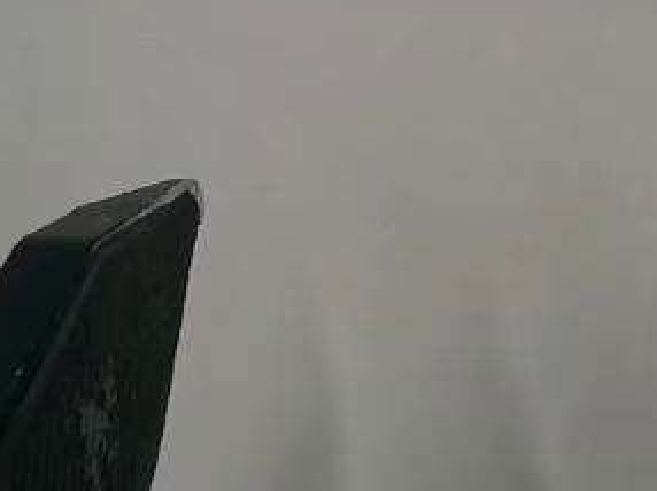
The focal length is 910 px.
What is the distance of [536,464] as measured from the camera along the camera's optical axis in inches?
5.96

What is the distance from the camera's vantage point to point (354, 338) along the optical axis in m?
0.165

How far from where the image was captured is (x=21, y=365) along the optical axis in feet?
0.220

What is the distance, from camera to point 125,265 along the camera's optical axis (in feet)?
0.271

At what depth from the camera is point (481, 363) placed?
0.161 meters

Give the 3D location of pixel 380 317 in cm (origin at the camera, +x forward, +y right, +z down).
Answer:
(16.7, 1.0, 1.3)

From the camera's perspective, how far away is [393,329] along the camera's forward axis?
0.166 meters

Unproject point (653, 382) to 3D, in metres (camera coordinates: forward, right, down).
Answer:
(0.156, 0.056, 0.024)

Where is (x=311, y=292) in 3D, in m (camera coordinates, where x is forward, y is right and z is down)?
(0.171, -0.003, 0.008)

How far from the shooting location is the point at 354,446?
0.155m

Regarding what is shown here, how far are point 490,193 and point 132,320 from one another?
0.357 ft

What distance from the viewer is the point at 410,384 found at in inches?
6.30

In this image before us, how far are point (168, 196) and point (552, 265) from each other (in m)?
0.093

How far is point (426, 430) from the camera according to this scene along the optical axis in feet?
0.511
